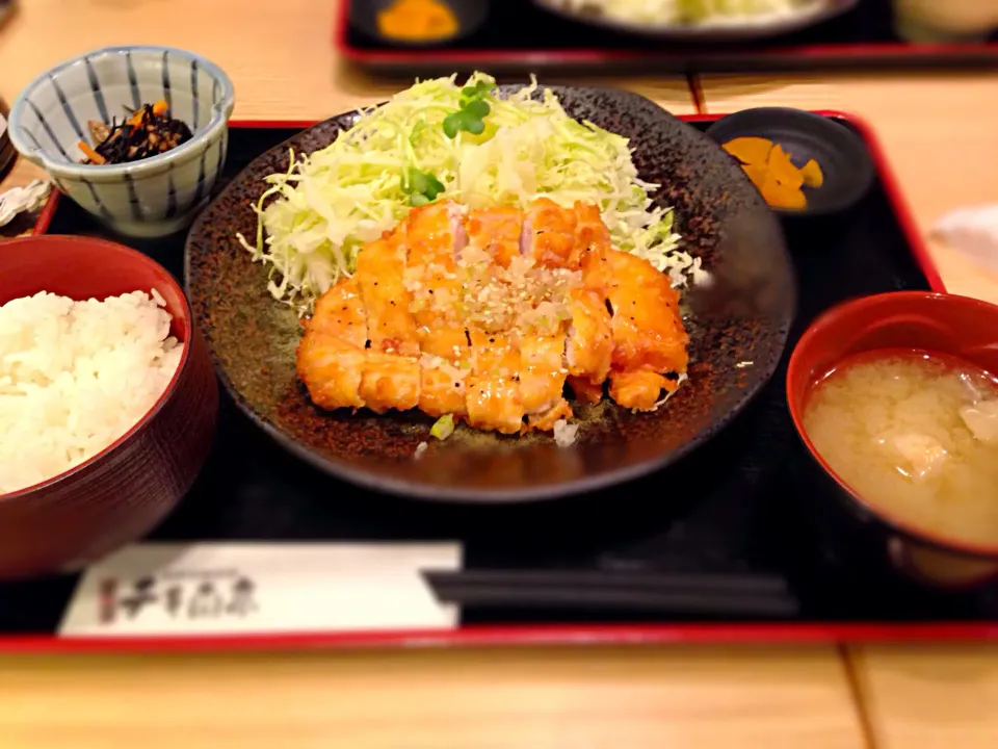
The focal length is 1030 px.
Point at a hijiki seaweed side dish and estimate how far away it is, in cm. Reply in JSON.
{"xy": [135, 136], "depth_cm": 46.6}
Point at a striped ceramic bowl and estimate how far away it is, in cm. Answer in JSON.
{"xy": [114, 97], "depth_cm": 49.2}
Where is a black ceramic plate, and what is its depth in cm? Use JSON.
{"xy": [506, 462], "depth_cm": 39.0}
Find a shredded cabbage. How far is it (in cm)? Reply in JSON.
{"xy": [466, 176], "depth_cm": 46.4}
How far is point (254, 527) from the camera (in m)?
0.38
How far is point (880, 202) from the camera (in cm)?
49.3
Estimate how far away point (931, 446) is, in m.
0.37
